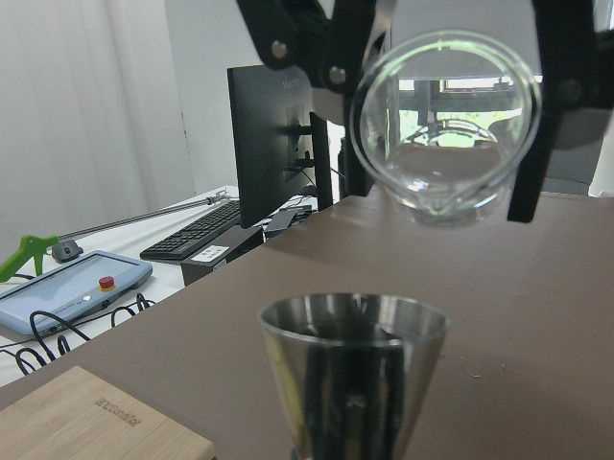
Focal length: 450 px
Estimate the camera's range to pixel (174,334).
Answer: 63.4 cm
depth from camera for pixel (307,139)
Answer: 117.3 cm
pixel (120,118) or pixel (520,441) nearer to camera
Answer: Pixel (520,441)
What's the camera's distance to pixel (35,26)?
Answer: 226.2 cm
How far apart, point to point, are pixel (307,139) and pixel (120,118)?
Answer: 167.1 cm
